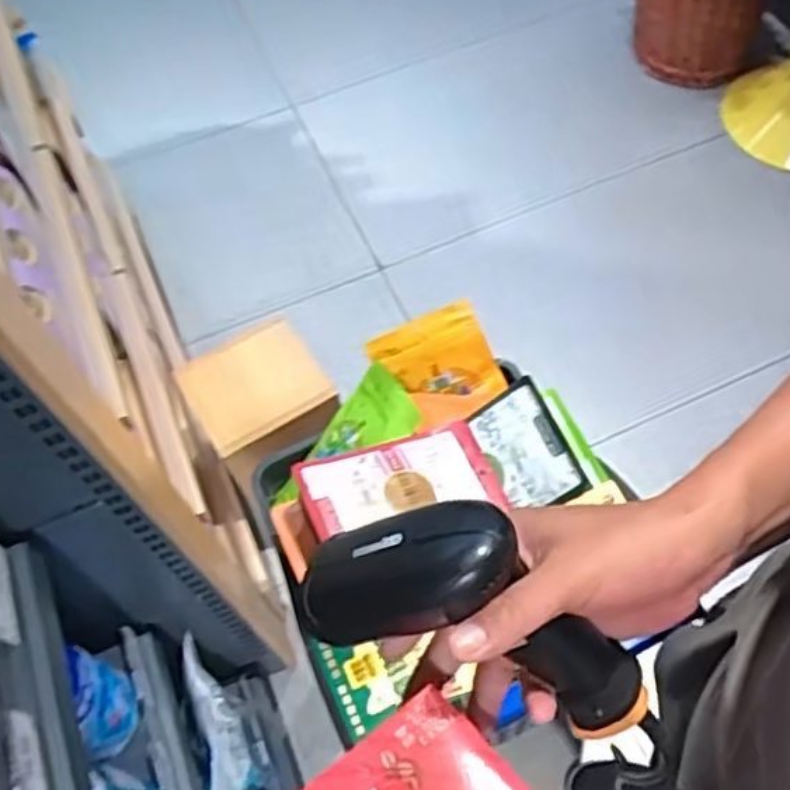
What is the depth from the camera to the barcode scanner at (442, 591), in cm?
39.8
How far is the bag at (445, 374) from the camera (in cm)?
108.5
